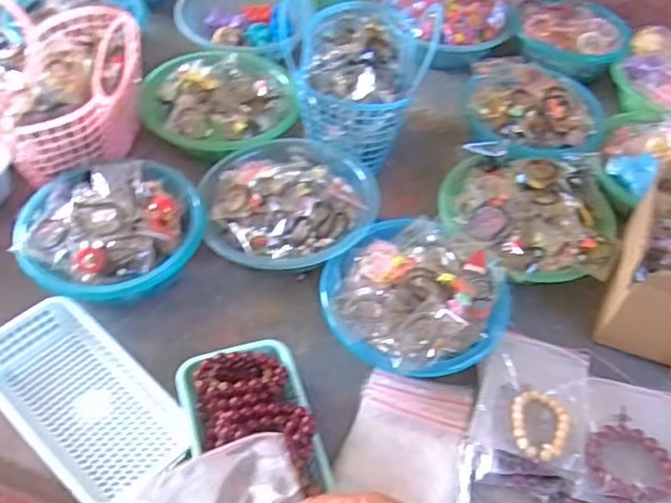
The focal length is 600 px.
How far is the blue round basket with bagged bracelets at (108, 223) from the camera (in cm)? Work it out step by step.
Opposite edges: (11, 235), (204, 235)
Physical size ≈ 24.8 cm
Size in pixels = 204 - 11 = 193 px
Depth = focal length × physical size / size in pixels = 600 × 24.8 / 193 = 77.1 cm
